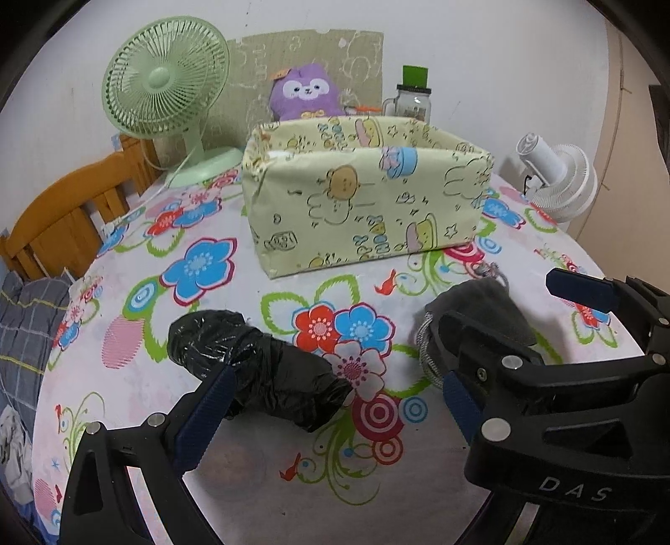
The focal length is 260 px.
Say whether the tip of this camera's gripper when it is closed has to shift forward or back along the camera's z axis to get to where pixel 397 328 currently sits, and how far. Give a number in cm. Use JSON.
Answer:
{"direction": "forward", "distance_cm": 4.2}

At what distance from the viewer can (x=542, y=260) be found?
0.22m

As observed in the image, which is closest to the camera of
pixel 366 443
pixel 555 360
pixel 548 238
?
pixel 366 443

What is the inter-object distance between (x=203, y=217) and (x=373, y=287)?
239mm

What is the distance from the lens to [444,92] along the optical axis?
47.6cm

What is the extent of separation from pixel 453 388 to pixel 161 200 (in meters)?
0.48

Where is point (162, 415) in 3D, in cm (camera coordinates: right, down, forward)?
(-6.0, 4.2, 6.6)

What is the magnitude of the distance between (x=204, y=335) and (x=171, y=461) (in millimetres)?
90

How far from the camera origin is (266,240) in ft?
0.57

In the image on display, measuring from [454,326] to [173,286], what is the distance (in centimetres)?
22.8

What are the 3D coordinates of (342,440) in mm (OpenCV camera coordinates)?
(2, 80, 124)

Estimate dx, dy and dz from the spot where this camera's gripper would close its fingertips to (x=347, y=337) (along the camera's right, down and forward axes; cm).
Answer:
(0.7, -0.5, 3.9)

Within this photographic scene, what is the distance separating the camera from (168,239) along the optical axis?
0.855ft

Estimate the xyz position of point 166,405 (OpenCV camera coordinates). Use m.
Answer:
(-0.115, 0.075, 0.132)

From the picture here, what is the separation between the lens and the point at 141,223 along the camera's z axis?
29.8cm

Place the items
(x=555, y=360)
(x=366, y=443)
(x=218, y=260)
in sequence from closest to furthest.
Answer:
(x=366, y=443)
(x=555, y=360)
(x=218, y=260)

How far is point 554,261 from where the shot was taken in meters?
0.22

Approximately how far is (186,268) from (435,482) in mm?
266

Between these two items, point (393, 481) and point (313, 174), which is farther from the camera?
point (313, 174)

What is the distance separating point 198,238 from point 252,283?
0.11 meters

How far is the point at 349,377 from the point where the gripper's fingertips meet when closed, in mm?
26

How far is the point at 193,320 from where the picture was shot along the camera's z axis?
5.49 inches

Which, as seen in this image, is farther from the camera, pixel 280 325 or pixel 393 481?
pixel 280 325

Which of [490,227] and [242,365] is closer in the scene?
[242,365]

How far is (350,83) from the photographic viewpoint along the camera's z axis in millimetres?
445

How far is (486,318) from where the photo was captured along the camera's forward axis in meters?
0.13

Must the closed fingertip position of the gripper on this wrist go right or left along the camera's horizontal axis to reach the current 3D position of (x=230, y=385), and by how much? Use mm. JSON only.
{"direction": "left", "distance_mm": 47}
